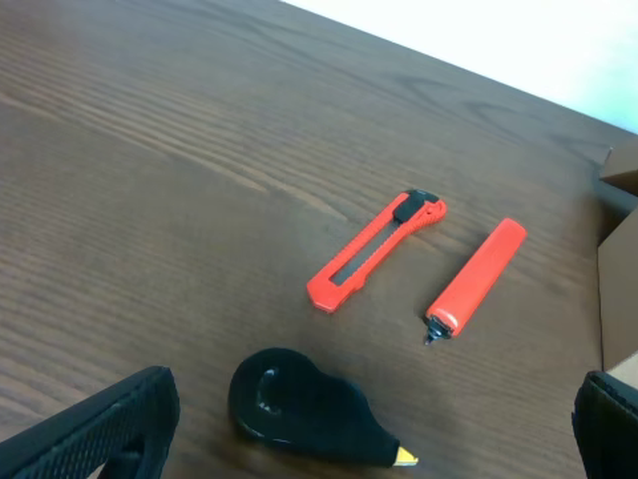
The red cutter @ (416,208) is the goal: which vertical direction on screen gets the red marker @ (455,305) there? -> up
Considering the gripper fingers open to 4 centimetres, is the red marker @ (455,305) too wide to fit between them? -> no
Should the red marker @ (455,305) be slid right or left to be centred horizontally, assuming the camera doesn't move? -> left
